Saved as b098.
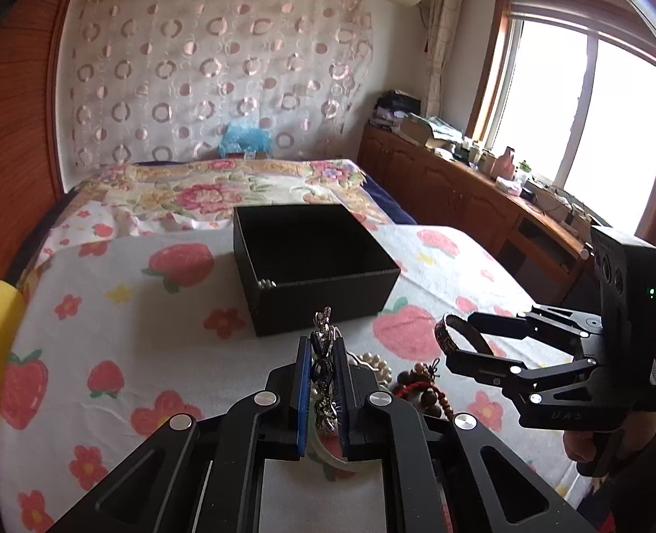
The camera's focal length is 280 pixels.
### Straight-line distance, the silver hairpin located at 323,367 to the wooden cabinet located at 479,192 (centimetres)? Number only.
150.7

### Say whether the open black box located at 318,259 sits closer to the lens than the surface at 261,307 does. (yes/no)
No.

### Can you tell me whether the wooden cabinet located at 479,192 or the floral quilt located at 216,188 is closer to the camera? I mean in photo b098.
floral quilt

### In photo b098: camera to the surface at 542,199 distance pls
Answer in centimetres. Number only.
122.7

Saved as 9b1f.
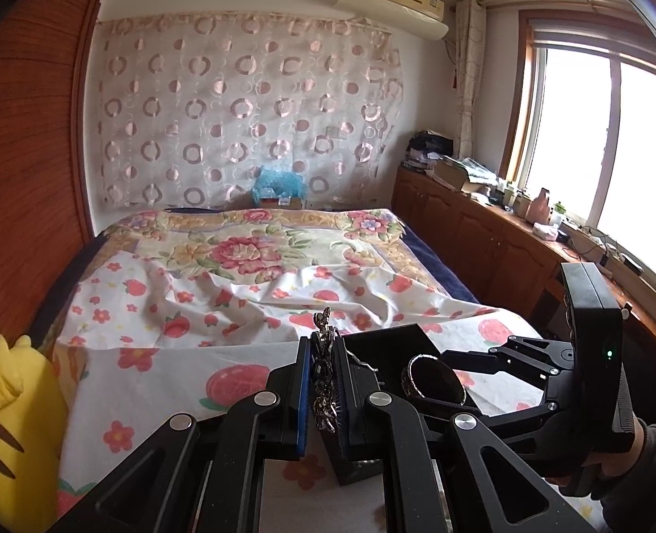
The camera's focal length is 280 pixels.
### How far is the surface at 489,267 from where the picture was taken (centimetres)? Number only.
139.9

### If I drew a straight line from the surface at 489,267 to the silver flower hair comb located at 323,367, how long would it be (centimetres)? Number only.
159.1

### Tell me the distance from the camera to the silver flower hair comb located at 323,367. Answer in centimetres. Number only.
11.5

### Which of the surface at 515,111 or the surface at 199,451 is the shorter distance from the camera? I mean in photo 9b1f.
surface at 199,451

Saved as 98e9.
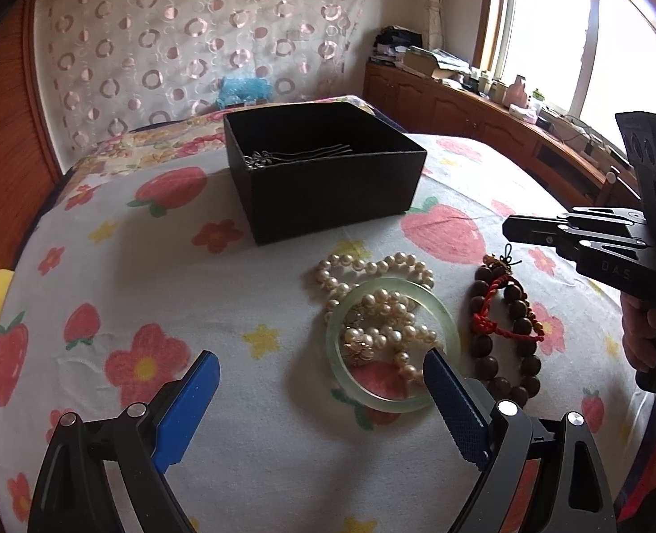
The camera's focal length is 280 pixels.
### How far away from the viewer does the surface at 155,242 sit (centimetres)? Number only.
17.5

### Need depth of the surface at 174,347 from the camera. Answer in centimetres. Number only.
12.5

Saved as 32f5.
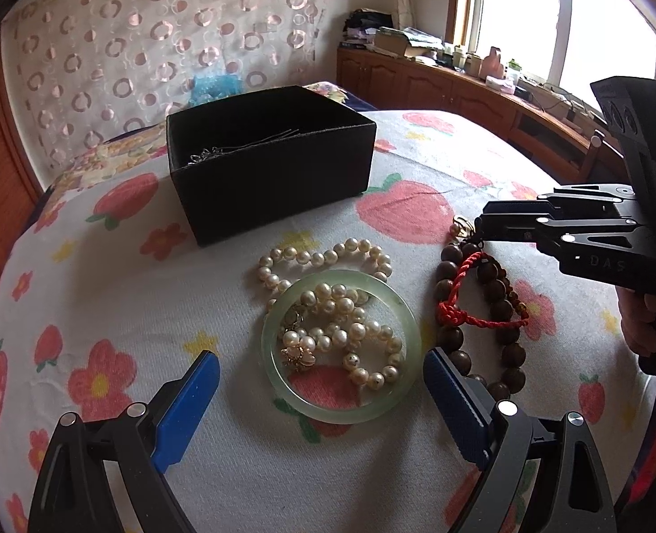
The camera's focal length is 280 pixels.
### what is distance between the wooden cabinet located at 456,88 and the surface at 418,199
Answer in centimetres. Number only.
139.2

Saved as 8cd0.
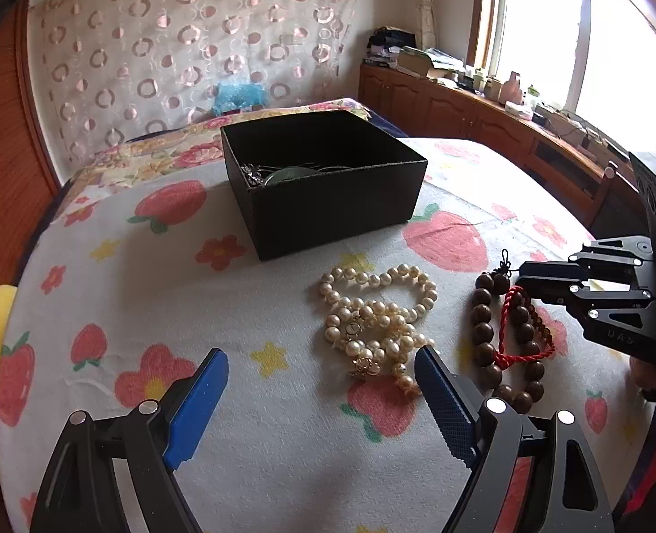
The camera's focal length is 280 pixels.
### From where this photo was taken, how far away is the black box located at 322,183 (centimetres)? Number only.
15.5

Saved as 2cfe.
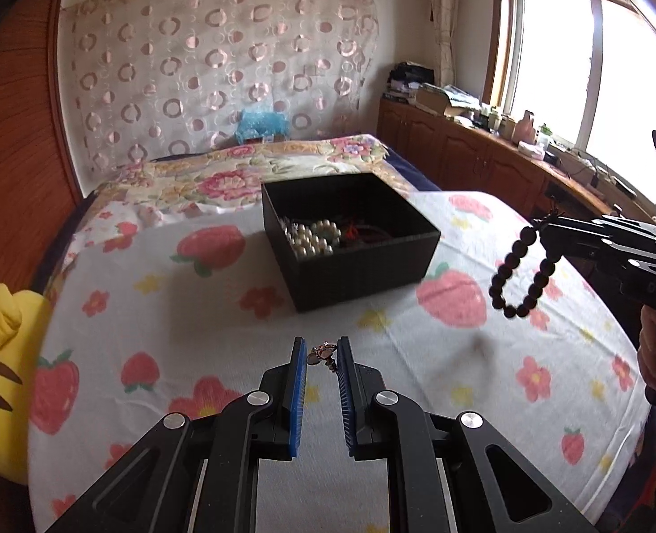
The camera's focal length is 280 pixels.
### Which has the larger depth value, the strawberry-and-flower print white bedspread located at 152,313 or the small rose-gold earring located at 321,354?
strawberry-and-flower print white bedspread

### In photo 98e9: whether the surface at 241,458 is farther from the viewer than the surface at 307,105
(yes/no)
No.

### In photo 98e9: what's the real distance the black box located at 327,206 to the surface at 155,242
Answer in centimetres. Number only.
12.9

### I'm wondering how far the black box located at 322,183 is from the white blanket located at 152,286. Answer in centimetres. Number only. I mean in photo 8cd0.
13.2

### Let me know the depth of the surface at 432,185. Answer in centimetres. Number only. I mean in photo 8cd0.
26.8

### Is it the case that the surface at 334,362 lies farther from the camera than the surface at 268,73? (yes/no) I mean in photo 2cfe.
No.

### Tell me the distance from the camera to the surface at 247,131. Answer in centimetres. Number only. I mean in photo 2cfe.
176.4

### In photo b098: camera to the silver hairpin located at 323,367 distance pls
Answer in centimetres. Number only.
11.4

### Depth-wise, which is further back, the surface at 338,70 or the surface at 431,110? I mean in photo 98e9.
surface at 338,70

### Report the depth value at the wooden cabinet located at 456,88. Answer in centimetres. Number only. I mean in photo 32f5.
109.8

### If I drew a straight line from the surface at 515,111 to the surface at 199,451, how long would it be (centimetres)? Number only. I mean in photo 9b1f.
223.5

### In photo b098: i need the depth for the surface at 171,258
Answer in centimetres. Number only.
27.2

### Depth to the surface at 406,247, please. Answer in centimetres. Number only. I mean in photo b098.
39.3

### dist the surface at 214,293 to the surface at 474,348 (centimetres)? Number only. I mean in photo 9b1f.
69.2

